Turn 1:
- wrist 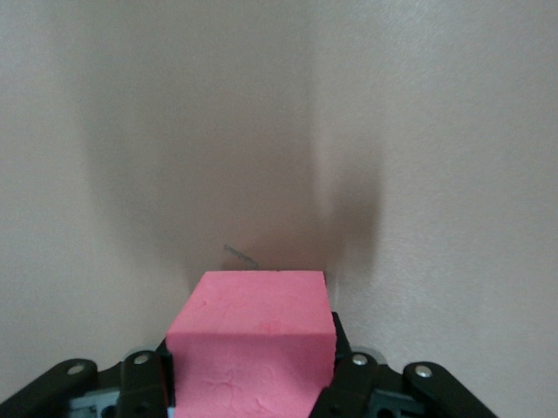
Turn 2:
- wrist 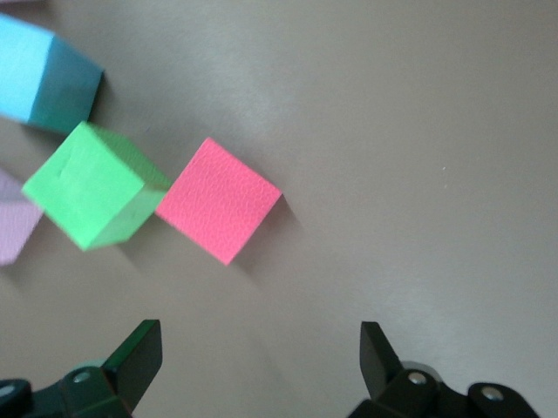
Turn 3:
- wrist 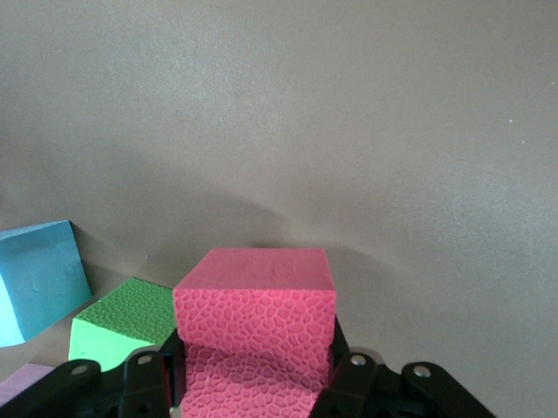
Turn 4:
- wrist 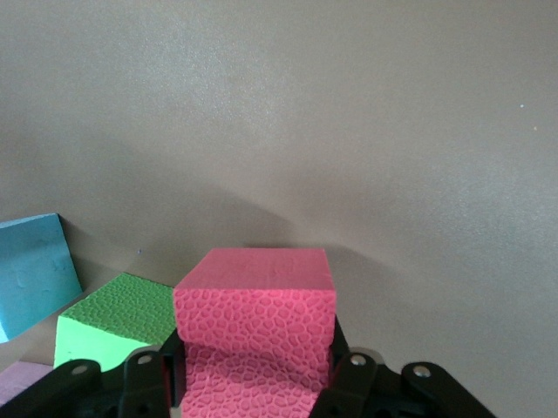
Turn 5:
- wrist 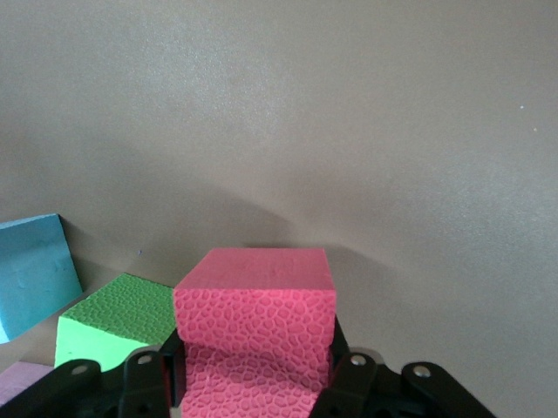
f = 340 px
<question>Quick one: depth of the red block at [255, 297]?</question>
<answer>Approx. 125mm.</answer>
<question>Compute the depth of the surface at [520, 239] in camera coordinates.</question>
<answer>Approx. 197mm.</answer>
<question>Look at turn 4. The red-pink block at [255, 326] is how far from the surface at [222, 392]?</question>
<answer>Approx. 30mm.</answer>
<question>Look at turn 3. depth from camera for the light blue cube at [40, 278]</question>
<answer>Approx. 206mm.</answer>
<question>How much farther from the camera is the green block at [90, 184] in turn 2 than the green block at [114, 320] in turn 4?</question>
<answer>43mm.</answer>
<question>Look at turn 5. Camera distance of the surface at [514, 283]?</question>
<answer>Approx. 203mm.</answer>
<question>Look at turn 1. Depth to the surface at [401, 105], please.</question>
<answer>Approx. 150mm.</answer>
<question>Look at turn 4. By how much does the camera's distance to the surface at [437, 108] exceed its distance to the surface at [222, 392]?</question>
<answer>Approx. 56mm.</answer>
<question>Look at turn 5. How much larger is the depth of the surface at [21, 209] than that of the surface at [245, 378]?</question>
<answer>Approx. 96mm.</answer>
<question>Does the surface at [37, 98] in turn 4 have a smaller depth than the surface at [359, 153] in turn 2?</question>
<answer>Yes.</answer>
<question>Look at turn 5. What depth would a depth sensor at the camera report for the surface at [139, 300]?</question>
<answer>Approx. 205mm.</answer>
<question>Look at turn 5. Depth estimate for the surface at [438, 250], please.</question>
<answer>Approx. 203mm.</answer>
